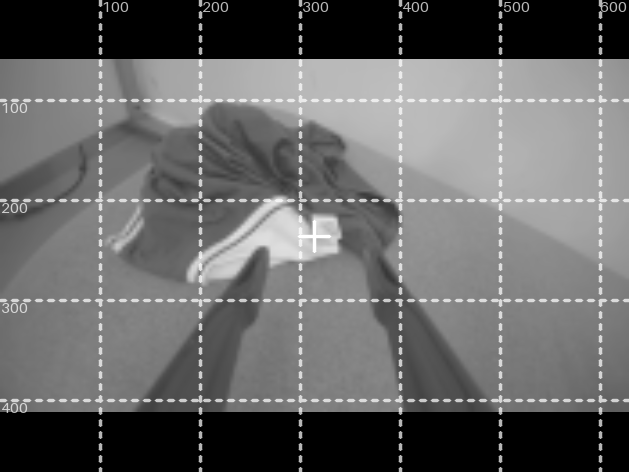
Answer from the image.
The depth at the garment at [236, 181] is 0.219 meters.
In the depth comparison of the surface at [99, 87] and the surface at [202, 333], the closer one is the surface at [202, 333].
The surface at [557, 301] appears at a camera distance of 0.304 meters.
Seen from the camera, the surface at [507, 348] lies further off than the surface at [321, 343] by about 0.037 meters.
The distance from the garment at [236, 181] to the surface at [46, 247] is 0.177 meters.
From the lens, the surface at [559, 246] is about 0.425 meters away.
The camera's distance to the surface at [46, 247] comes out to 0.202 meters.
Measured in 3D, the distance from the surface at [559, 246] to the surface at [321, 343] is 0.510 meters.
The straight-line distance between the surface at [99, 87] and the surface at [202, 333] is 0.862 meters.
